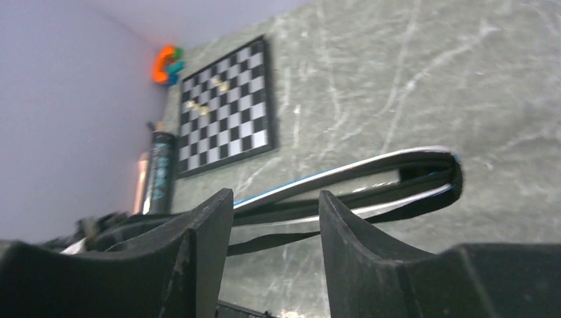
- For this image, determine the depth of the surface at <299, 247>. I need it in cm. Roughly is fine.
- 55 centimeters
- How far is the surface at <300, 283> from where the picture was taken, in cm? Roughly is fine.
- 53 centimeters
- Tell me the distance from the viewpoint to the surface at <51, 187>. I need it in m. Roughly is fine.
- 0.70 meters
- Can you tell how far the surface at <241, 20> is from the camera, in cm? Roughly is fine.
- 79 centimeters
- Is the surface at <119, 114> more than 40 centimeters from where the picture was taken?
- Yes
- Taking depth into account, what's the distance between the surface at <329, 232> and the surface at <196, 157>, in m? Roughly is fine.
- 0.68 meters
